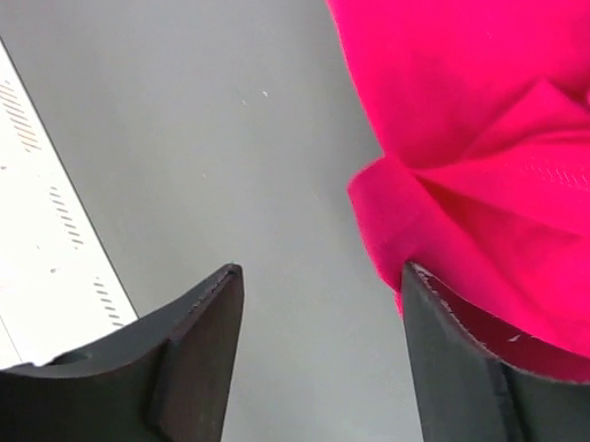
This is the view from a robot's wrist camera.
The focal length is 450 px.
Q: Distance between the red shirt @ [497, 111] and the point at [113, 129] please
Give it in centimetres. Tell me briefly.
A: My estimate is 24.0 centimetres.
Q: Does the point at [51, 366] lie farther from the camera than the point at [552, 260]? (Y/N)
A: N
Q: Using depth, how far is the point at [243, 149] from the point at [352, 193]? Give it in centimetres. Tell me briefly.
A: About 9.1 centimetres, straight-line.
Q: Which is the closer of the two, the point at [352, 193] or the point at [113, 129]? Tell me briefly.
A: Closer: the point at [352, 193]
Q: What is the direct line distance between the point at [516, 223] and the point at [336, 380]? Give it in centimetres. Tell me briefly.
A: Looks like 13.1 centimetres.
